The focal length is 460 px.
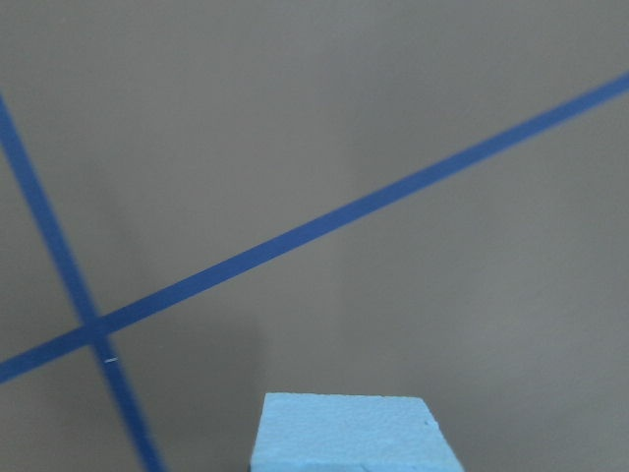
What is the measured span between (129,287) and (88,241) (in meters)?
0.034

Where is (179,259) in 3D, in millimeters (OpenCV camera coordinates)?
(-76, 12, 258)

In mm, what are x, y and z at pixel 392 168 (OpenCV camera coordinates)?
(47, -42, 277)

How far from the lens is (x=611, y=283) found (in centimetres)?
29.9

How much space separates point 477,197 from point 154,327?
0.207 m

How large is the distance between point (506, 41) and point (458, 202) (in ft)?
0.354

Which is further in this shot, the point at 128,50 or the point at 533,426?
the point at 533,426

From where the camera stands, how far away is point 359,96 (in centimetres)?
27.5

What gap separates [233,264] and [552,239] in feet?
0.664

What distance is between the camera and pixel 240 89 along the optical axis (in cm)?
26.5

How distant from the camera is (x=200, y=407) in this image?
10.19 inches

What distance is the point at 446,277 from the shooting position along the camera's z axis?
0.281 m

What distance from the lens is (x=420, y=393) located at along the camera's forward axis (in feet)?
0.911

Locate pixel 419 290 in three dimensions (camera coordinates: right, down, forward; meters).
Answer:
(0.064, 0.032, 0.278)

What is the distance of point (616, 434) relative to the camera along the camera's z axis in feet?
0.980

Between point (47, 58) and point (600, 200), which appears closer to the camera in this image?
point (47, 58)

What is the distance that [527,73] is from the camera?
0.291m

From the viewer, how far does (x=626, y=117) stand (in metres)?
0.302

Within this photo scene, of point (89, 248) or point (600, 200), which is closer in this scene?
point (89, 248)

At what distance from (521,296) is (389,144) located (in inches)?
5.02

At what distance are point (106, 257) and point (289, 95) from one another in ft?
0.455
